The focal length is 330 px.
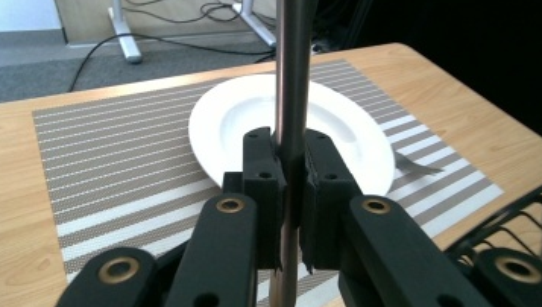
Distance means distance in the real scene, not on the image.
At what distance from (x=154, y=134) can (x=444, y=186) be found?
32.8 cm

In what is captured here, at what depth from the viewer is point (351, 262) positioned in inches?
3.05

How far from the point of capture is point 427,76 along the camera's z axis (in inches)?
22.29

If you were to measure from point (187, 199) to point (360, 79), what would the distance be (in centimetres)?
34.1

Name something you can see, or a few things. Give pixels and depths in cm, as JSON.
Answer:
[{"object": "white plate", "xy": [334, 122], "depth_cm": 38.7}, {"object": "fork", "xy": [415, 163], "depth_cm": 38.8}, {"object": "striped placemat", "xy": [114, 154], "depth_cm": 31.9}, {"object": "steel knife", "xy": [292, 70], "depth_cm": 8.5}]

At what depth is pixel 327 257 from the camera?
0.084 meters

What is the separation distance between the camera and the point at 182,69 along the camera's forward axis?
1.585 m

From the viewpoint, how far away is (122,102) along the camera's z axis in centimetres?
37.3

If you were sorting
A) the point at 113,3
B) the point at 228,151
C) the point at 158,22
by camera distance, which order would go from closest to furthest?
the point at 228,151 < the point at 113,3 < the point at 158,22

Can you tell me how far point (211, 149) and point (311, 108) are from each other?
5.85 inches

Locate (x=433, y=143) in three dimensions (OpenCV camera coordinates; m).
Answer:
(0.211, -0.013, 0.434)

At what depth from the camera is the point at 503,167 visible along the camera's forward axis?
16.79 inches

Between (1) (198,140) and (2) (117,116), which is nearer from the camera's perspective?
(1) (198,140)

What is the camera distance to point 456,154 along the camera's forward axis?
427mm

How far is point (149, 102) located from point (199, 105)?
3.11 inches

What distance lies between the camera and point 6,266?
0.228m

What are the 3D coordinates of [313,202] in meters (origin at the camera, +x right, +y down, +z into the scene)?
(0.010, 0.012, 0.081)

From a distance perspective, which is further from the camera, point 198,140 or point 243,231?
point 198,140
